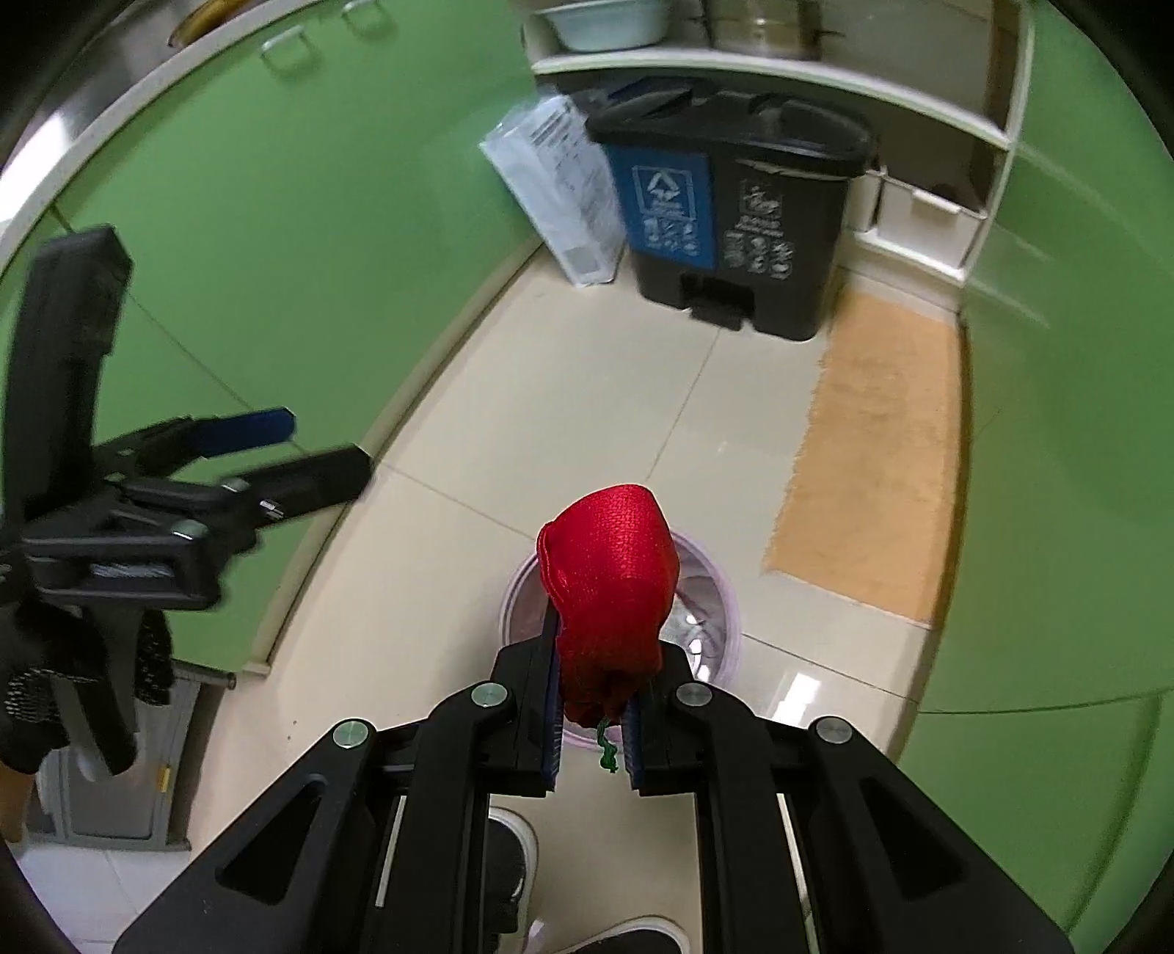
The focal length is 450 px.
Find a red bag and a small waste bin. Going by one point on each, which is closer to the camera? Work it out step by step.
Red bag: at (609, 564), depth ≈ 7.9 cm
Small waste bin: at (731, 187), depth ≈ 48.3 cm
Compare the depths: 7.9 < 48.3
Answer: red bag
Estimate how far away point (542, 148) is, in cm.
59.2
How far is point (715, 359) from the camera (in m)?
0.71
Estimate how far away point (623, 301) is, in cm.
81.3
